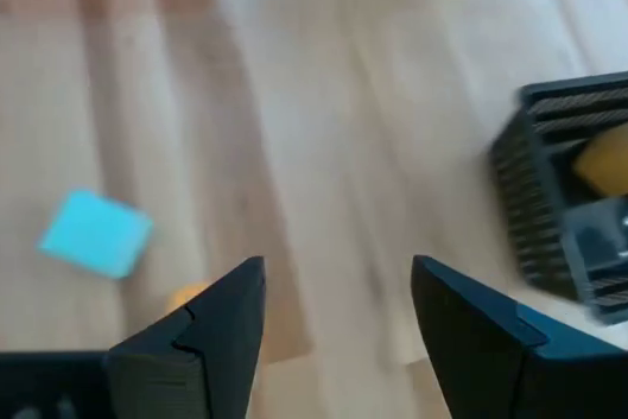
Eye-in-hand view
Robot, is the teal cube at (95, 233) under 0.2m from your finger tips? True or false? true
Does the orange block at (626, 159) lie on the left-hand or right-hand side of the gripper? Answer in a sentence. In the photo, the orange block at (626, 159) is found to the right of the gripper.
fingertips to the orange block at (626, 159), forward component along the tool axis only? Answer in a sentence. Along where the gripper points, the separation between its tips and the orange block at (626, 159) is 11.1cm.
